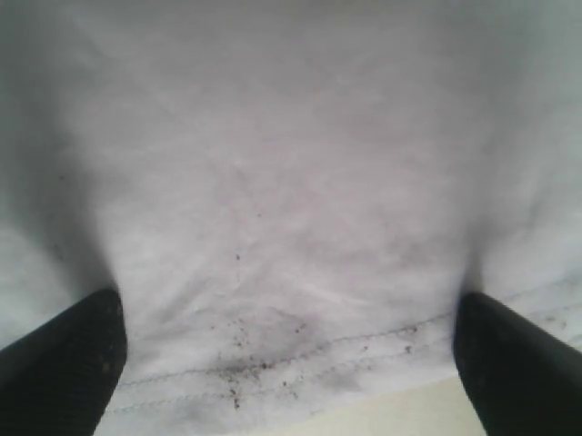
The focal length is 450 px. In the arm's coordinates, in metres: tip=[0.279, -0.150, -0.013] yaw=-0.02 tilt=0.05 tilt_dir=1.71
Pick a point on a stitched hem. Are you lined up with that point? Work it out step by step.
Stitched hem: at (300, 359)
Spot straight below the gripper: (287, 319)
Gap right in the image: about 0.003 m
Gap up in the image: about -0.010 m
Image right, in the arm's axes = (cos(yaw), sin(yaw)) = (cos(-0.02), sin(-0.02)) = (1.000, -0.020)
Image up, in the arm's axes = (-sin(yaw), cos(yaw)) = (0.020, 1.000)
Move = gap right * image right + gap up * image up = 0.003 * (1.000, -0.020) + (-0.010) * (0.020, 1.000) = (0.003, -0.010) m
Target = tip + move = (0.279, -0.150) + (0.003, -0.010) = (0.282, -0.160) m
Length of the move = sqrt(0.003^2 + (-0.010)^2) = 0.010 m
Lined up (within 0.02 m)? 0.010 < 0.02, so yes
